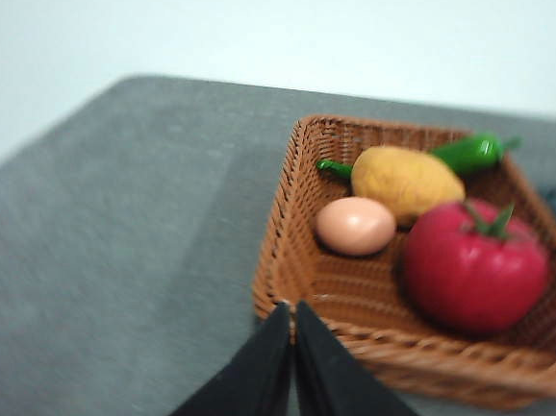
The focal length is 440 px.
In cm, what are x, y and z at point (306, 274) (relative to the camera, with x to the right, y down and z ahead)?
(1.9, 4.4, 28.7)

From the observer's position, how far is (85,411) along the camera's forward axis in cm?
22.4

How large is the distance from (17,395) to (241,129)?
0.391m

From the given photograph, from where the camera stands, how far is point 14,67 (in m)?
0.700

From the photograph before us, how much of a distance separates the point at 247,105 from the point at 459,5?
342 millimetres

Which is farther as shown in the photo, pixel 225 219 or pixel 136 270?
pixel 225 219

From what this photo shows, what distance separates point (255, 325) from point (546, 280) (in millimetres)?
174

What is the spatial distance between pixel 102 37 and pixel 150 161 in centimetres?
33.9

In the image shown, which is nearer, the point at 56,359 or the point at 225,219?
the point at 56,359

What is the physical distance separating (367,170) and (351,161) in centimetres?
9.3

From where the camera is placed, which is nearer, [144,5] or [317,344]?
[317,344]

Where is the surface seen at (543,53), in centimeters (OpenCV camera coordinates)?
(40.7, -23.7, 65.9)

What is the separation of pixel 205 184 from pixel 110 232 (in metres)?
0.106

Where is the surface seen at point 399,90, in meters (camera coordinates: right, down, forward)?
(0.197, -0.190, 0.703)

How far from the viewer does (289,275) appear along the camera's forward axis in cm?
25.0

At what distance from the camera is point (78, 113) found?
1.828ft

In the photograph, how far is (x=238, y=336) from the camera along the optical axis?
269 millimetres

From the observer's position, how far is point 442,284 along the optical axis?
0.816 feet

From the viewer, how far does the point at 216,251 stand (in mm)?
338

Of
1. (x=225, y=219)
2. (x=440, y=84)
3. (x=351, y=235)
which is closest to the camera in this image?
(x=351, y=235)

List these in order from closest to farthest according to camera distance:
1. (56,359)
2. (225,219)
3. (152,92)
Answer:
(56,359) → (225,219) → (152,92)

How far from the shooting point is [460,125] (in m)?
0.633

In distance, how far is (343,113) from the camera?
637mm
